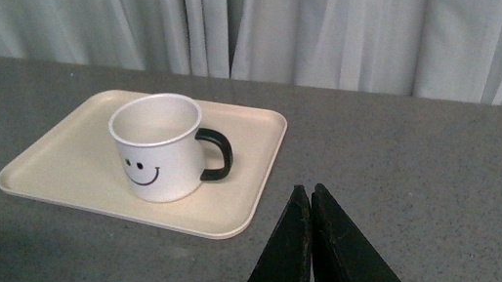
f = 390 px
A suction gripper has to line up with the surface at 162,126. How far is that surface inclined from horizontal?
About 73°.
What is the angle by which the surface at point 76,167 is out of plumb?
About 89°.
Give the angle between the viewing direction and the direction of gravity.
About 53°.
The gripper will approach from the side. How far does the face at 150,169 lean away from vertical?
About 8°.
